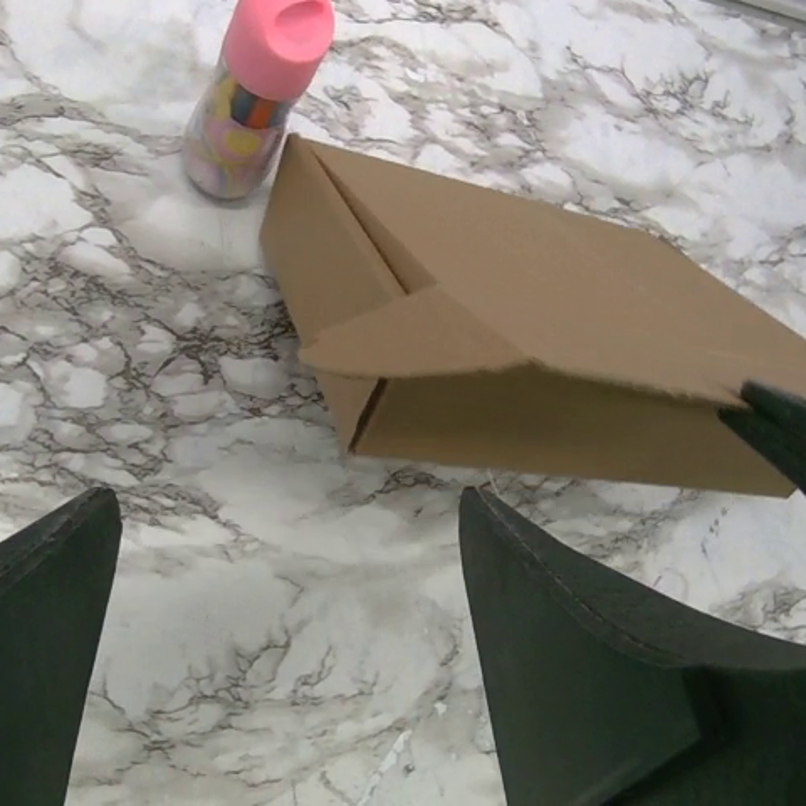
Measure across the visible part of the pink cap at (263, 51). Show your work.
True size ~ 4.6 cm
Endpoints: (222, 51), (326, 51)
Apparent size = 326 - 222 = 104 px
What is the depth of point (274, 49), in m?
0.29
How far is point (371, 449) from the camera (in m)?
0.28
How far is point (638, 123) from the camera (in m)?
0.56
